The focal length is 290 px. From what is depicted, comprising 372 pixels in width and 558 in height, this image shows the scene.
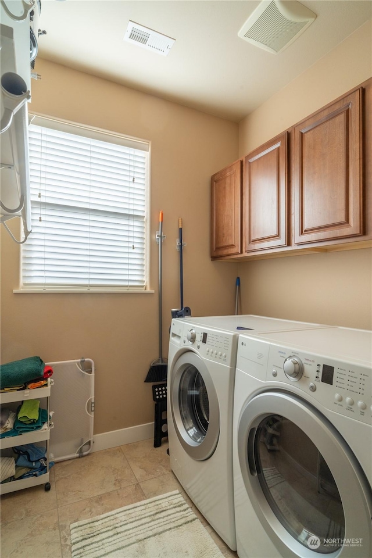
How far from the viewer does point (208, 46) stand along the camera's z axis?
187cm

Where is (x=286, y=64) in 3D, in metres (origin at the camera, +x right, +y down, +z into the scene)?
(0.70, -1.49, 2.04)

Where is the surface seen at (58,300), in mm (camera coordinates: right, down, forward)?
(-886, 151, 2031)

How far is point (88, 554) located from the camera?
1291mm

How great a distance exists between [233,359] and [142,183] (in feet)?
5.51

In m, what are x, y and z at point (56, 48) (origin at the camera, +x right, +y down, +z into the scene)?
(-0.84, -1.50, 1.91)

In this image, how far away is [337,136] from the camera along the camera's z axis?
58.4 inches

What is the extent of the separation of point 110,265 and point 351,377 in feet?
5.92

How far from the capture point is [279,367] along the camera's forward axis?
1.04 metres

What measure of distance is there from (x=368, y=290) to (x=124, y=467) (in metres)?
1.88

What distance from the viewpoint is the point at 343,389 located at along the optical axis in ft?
2.72

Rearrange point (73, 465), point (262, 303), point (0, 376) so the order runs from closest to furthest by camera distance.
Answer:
point (0, 376)
point (73, 465)
point (262, 303)

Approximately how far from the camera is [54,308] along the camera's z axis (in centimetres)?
202

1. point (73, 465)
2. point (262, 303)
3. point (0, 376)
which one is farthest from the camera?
point (262, 303)

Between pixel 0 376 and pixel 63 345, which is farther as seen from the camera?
pixel 63 345

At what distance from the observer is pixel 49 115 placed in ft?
6.66

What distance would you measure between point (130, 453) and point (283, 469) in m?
1.38

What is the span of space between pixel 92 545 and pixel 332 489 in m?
1.14

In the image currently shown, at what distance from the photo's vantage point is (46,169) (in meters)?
2.05

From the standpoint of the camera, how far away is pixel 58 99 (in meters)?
2.06

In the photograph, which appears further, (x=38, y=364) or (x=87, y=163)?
(x=87, y=163)

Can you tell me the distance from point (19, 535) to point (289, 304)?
2.04m

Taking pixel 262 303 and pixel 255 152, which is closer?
pixel 255 152
